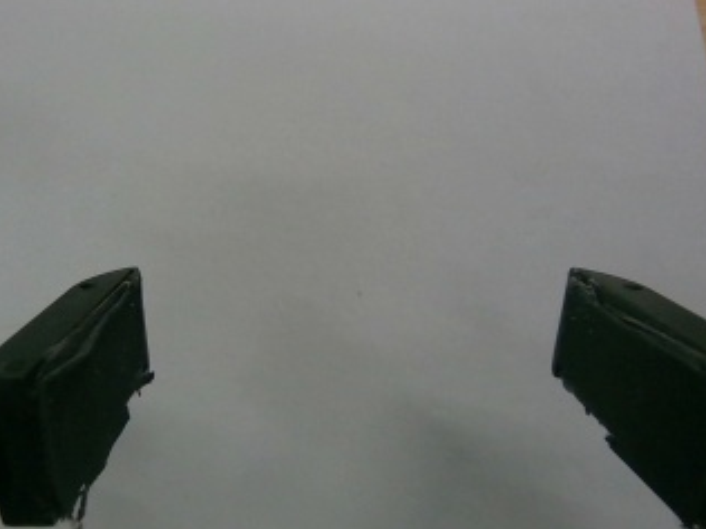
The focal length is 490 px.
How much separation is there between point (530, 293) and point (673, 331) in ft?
0.278

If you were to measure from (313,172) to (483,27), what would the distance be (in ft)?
0.415

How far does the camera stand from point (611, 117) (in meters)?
0.207

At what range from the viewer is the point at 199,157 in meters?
0.173

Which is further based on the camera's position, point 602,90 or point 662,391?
point 602,90

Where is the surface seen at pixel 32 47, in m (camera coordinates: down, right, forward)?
(-0.095, -0.141, 0.199)

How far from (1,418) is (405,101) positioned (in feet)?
0.592

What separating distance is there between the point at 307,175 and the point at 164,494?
0.110 m

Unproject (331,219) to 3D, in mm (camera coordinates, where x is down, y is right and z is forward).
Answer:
(-15, -7, 164)

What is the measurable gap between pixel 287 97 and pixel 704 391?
0.170 m

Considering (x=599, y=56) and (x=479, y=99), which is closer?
(x=479, y=99)

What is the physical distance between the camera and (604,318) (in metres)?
0.082

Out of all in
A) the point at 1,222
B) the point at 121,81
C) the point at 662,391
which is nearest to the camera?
the point at 662,391

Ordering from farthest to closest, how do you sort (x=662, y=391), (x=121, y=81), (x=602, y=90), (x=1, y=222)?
(x=602, y=90) > (x=121, y=81) > (x=1, y=222) > (x=662, y=391)

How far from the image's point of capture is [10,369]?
0.057 metres

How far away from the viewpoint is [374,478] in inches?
4.78

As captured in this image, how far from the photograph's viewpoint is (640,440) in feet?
0.252

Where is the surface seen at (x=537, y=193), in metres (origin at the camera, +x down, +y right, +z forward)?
(-0.026, 0.065, 0.180)

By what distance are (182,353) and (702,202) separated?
0.615ft

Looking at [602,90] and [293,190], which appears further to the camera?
[602,90]

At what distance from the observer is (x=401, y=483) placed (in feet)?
0.399

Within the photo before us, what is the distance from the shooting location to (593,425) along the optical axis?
0.445 ft

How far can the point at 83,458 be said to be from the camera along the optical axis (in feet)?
0.218
